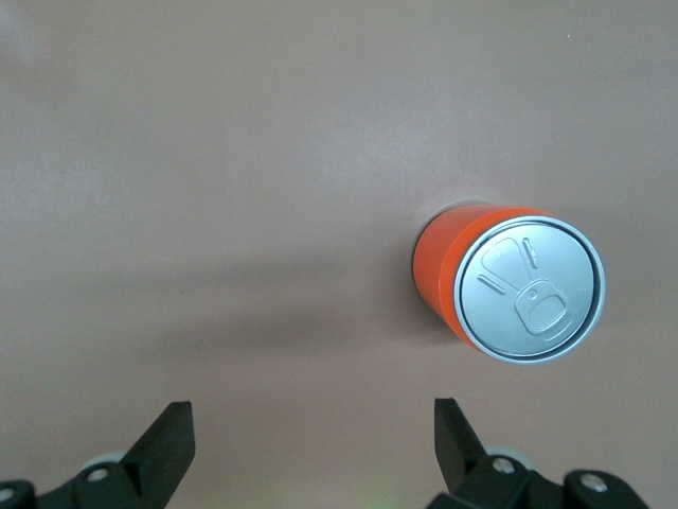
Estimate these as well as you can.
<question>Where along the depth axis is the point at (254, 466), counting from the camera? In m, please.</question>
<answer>Roughly 0.694 metres.</answer>
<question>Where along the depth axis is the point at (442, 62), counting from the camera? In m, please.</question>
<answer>Roughly 0.593 metres.</answer>
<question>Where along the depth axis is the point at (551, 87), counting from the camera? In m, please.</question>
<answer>Roughly 0.597 metres.</answer>
